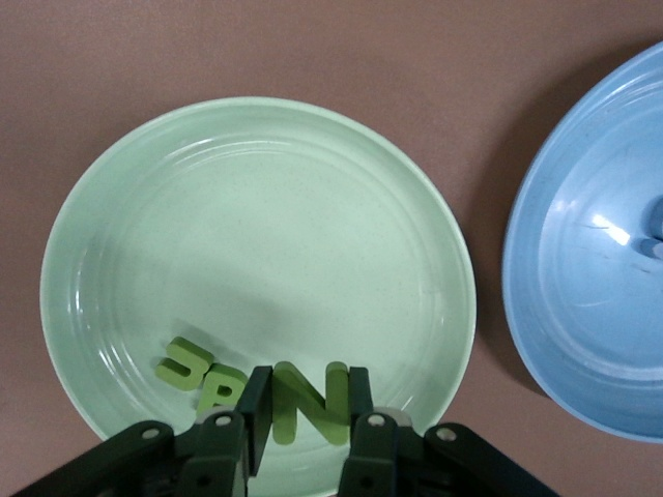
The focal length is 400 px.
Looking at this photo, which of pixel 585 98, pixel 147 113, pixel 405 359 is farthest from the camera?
pixel 405 359

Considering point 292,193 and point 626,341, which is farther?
point 626,341

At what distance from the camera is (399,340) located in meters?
0.211

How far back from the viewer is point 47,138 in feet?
0.621

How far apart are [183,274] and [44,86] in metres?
0.107

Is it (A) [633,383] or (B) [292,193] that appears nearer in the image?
(B) [292,193]

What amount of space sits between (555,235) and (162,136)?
18.9 cm

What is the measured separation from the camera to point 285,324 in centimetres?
20.8

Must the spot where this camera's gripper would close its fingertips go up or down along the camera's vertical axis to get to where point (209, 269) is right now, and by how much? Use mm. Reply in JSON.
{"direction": "up", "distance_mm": 54}

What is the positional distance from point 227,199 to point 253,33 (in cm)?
7.6

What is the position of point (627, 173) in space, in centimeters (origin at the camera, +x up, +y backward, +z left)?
(3.9, -19.3, -14.2)

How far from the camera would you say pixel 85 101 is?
0.610 feet

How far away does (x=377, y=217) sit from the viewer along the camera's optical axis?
0.196m

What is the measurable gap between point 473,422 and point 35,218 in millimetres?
258

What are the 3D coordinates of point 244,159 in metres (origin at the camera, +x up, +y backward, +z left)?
(0.043, -0.187, 0.042)

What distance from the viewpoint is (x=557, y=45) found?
0.186 metres

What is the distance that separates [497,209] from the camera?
7.99 inches

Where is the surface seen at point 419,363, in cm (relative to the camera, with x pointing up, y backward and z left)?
(-5.8, -20.9, -4.4)

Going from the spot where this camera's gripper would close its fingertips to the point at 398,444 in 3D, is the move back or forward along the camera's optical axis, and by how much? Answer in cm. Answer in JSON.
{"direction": "back", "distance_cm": 5.2}

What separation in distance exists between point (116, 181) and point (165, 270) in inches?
1.91

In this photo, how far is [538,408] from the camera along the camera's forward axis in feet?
0.751

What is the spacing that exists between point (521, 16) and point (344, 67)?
85mm

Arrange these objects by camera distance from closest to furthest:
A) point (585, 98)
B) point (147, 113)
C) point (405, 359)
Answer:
point (585, 98), point (147, 113), point (405, 359)

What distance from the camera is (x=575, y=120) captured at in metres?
0.174

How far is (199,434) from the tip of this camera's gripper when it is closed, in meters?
0.059

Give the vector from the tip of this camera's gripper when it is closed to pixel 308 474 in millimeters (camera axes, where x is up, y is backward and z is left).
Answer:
(-56, -48, 4)
